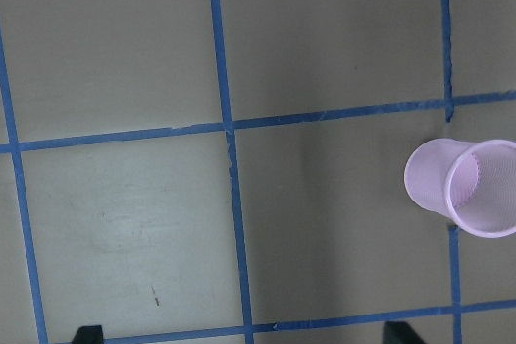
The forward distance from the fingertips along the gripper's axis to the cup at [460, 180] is 34.9 centimetres.
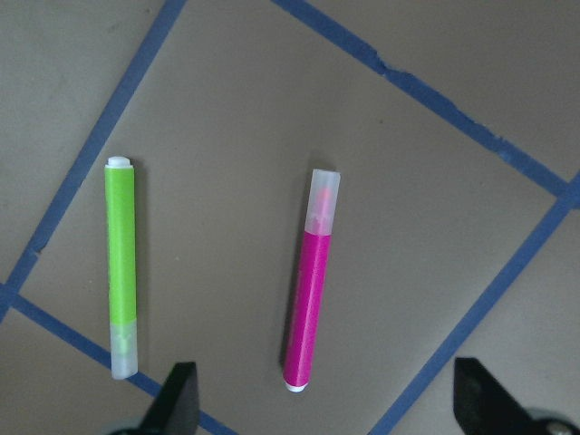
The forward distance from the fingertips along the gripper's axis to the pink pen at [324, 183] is 7.9 centimetres.
